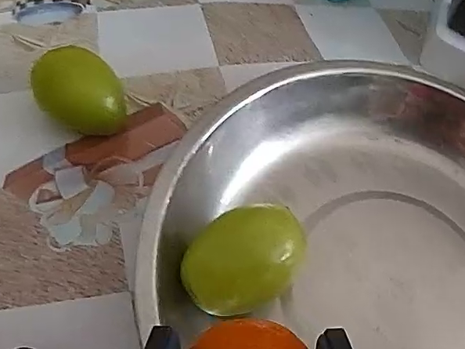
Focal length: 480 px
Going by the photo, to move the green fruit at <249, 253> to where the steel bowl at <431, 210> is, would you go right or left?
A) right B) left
A
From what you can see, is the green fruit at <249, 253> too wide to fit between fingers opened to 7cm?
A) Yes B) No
B
